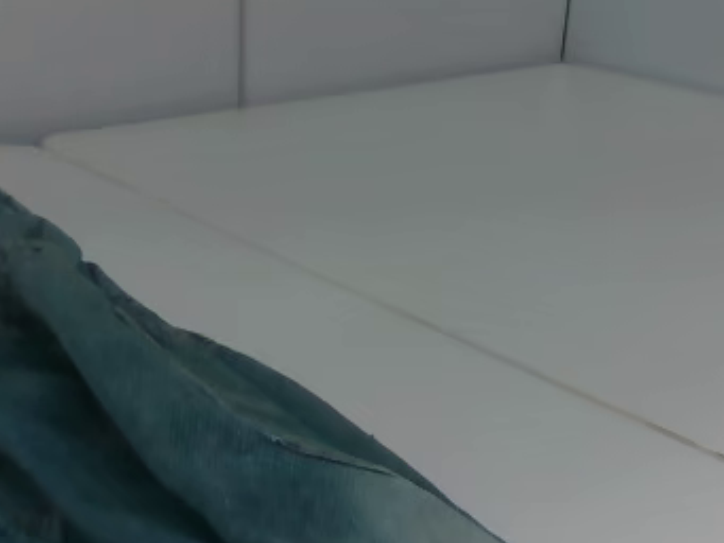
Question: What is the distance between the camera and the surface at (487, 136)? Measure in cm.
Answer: 102.0 cm from the camera.

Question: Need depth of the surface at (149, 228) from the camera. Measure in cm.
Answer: Estimated at 75.8 cm.

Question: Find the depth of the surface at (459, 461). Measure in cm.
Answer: The camera is 49.6 cm from the surface at (459, 461).

